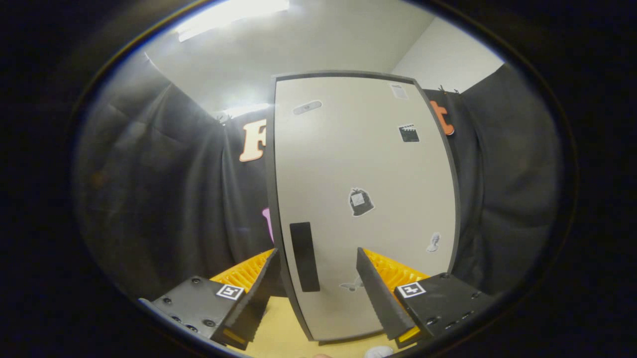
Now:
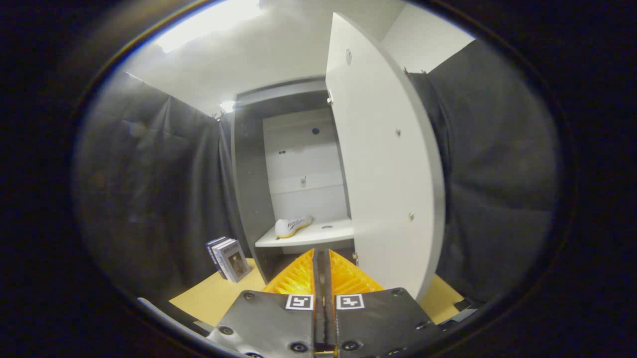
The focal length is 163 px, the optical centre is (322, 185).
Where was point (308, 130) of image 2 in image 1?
hidden
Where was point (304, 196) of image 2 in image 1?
hidden
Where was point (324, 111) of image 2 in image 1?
hidden
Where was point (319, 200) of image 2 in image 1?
hidden
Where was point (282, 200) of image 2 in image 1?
hidden
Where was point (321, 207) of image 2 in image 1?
hidden
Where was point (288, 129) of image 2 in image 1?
hidden
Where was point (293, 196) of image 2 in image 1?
hidden
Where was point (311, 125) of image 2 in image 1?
hidden
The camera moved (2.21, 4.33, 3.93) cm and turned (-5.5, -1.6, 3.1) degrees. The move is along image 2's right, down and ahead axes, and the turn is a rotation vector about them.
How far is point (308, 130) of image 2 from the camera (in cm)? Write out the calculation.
In image 1: hidden, so can't triangulate
Estimated depth ≈ 55.2 cm
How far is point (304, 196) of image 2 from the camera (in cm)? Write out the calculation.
In image 1: hidden, so can't triangulate
Estimated depth ≈ 56.0 cm
